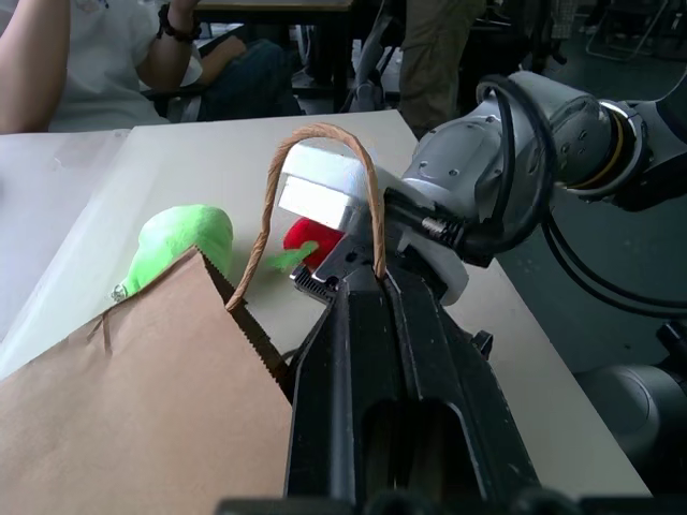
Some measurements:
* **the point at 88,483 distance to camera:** 11.7 centimetres.
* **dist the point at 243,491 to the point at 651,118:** 34.4 centimetres.
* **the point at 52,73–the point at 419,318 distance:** 87.5 centimetres.
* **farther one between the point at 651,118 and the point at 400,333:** The point at 651,118.
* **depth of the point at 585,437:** 23.3 centimetres.
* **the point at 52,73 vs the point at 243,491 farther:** The point at 52,73.
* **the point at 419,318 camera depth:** 7.1 centimetres.
